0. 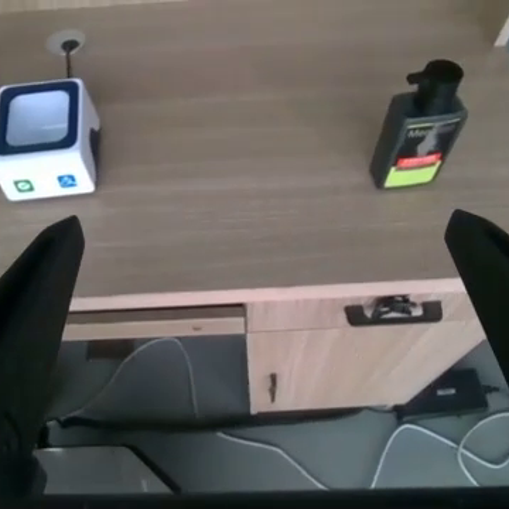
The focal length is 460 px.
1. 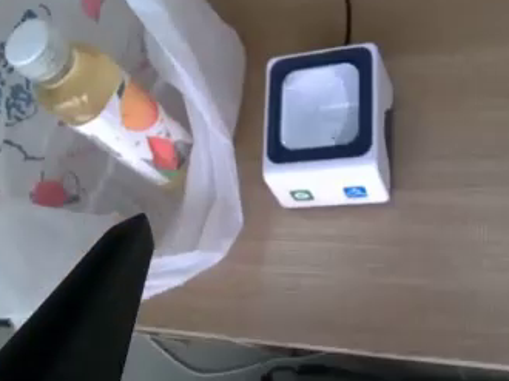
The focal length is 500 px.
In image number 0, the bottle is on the right.
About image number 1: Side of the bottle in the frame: left.
